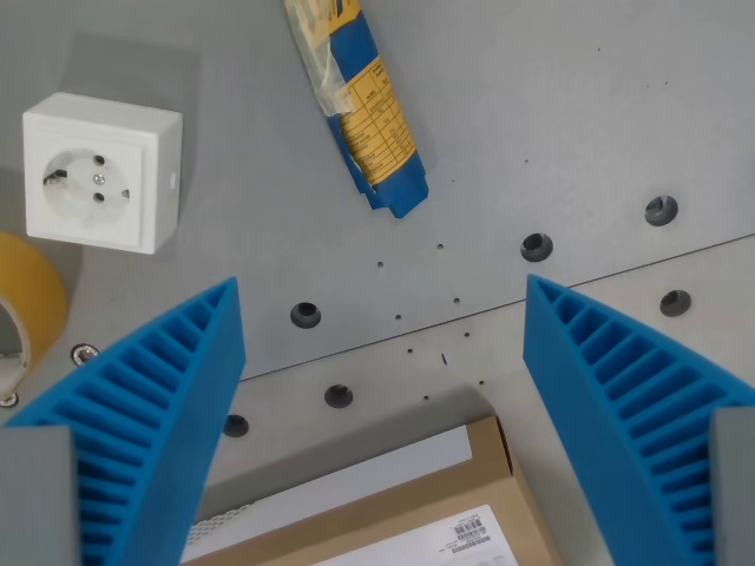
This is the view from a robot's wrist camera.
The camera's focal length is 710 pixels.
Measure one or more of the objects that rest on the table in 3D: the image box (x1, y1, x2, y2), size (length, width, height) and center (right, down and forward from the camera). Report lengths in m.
- white power socket: [24, 93, 183, 254]; [0.064, 0.063, 0.049]; [-0.134, -0.057, 0.362] m

